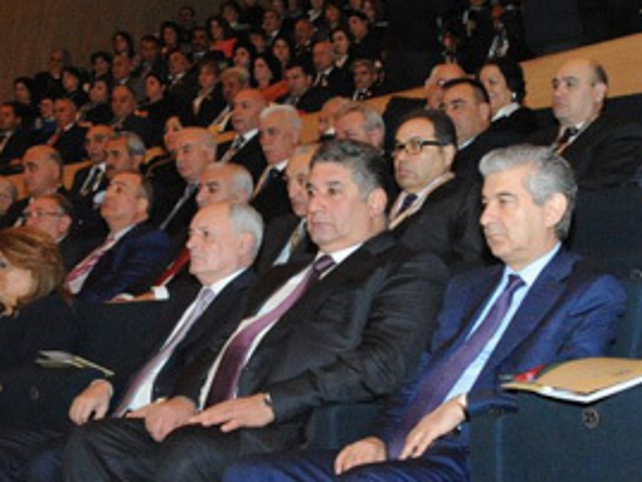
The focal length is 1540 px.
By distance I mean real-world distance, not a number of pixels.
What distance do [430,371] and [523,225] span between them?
30cm

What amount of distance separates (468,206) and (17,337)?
48.1 inches

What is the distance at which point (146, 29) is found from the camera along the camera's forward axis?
1332cm

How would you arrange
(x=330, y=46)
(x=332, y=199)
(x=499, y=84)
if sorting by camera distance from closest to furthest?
(x=332, y=199), (x=499, y=84), (x=330, y=46)

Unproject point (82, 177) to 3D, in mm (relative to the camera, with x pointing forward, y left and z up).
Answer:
(7407, 1144, 301)

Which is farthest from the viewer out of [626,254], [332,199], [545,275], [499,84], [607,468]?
[499,84]

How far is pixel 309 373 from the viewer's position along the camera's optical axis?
110 inches

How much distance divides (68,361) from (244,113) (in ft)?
10.8

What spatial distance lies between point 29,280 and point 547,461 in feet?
6.03

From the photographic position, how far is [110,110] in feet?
31.2

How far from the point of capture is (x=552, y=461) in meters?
2.22

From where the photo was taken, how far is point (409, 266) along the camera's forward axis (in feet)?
9.44

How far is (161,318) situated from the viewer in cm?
350

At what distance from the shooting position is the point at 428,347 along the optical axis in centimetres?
283

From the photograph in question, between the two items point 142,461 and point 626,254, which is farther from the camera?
point 626,254

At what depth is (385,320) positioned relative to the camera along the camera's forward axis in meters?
2.82

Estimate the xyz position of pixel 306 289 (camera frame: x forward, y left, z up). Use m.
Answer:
(3.05, 0.03, -0.10)

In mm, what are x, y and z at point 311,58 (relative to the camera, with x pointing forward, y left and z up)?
(8962, 55, 1054)

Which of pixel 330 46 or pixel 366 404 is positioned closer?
pixel 366 404

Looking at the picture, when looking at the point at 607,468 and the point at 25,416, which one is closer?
the point at 607,468

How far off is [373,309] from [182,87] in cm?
662

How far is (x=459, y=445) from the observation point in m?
2.49

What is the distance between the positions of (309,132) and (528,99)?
1297 millimetres
